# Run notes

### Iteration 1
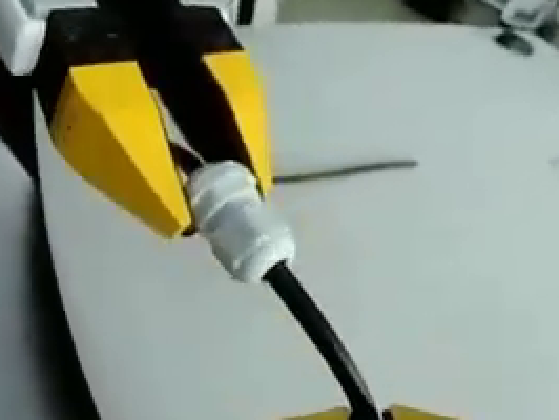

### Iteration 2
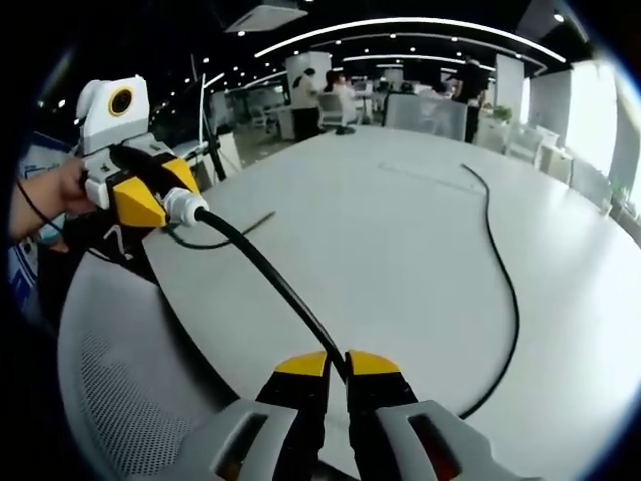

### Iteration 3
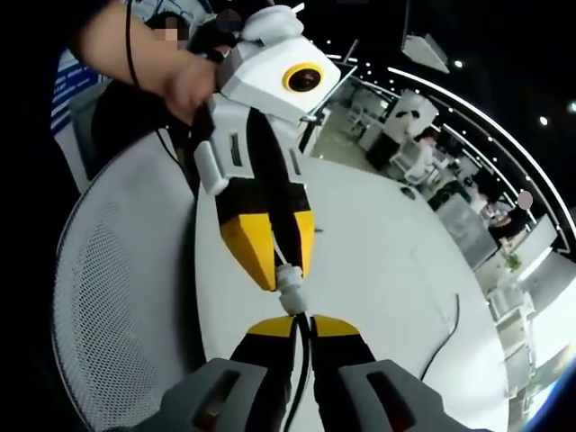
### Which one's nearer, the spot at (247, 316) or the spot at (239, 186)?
the spot at (239, 186)

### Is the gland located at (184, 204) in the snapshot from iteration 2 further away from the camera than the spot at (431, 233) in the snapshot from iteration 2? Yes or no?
no

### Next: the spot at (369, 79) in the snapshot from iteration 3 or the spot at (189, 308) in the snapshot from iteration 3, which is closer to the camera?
the spot at (189, 308) in the snapshot from iteration 3

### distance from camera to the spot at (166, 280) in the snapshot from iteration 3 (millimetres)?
~225 mm

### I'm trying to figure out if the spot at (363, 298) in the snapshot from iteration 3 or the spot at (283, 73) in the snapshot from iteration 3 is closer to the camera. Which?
the spot at (283, 73) in the snapshot from iteration 3

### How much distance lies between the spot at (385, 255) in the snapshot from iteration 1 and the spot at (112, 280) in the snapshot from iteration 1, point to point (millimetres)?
~216 mm

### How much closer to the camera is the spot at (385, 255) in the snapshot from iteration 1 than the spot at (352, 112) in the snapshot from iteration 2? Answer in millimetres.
2207 mm

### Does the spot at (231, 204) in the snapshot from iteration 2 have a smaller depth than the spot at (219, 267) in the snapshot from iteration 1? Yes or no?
no

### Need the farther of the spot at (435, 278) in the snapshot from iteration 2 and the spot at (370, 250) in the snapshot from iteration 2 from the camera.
the spot at (370, 250) in the snapshot from iteration 2

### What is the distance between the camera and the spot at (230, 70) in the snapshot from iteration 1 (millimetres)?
~132 mm

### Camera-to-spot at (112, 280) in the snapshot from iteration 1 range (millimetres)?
~305 mm

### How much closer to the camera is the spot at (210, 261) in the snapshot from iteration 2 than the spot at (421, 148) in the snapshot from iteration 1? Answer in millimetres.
146 mm

